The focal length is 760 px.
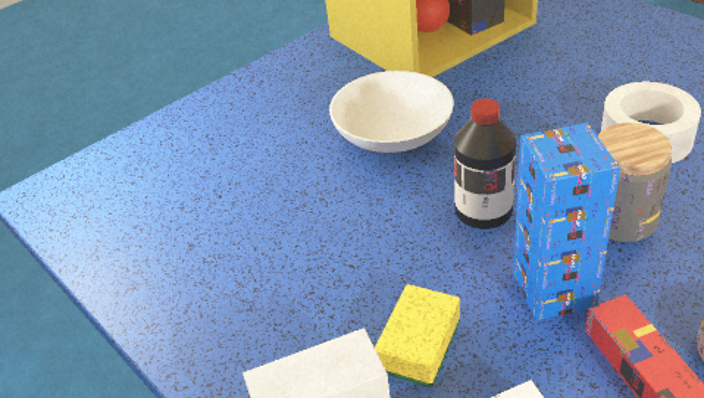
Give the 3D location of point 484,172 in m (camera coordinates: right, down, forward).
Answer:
(0.143, -0.029, 0.810)

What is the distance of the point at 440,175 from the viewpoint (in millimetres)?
945

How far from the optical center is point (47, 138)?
2.657m

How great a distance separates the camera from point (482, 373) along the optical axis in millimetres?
721

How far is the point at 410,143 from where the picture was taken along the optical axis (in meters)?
0.937

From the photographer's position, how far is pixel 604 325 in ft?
2.314

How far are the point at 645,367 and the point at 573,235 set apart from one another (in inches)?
5.19

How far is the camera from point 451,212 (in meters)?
0.893

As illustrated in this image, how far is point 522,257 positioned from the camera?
76.4 cm

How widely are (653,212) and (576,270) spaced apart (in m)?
0.142

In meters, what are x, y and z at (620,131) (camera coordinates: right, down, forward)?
(0.288, -0.072, 0.796)

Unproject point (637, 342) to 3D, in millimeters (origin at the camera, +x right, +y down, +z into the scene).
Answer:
(262, 132, 687)

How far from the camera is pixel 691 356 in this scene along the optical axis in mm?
711

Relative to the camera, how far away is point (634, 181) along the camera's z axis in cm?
76.4
